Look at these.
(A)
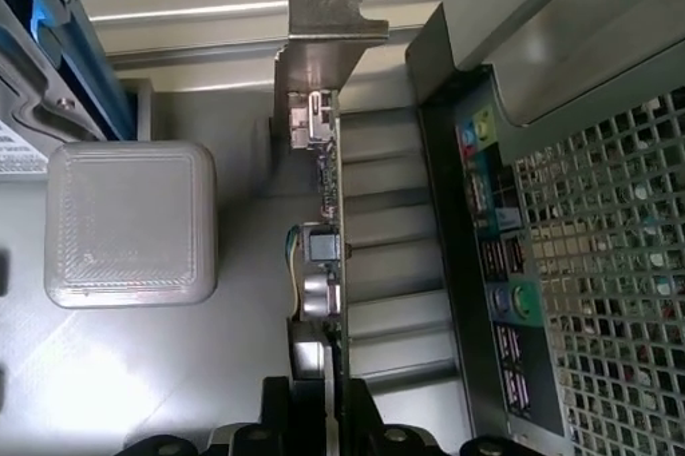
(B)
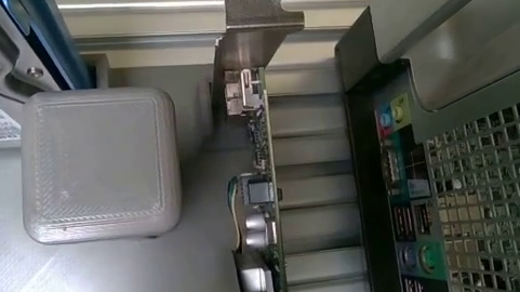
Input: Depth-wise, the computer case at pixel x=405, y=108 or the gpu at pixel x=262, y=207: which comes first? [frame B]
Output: Weighing the computer case at pixel x=405, y=108 against the gpu at pixel x=262, y=207 for camera distance, the nearer is the gpu.
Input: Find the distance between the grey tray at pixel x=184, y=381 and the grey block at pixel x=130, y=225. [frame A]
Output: Straight-line distance, the grey tray at pixel x=184, y=381 to the grey block at pixel x=130, y=225: 148 mm.
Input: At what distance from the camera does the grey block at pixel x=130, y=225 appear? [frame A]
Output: From the lens, the grey block at pixel x=130, y=225 is about 89 mm away.
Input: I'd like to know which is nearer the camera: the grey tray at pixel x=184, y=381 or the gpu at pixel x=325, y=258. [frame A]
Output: Of the gpu at pixel x=325, y=258 and the grey tray at pixel x=184, y=381, the one nearer the lens is the gpu.
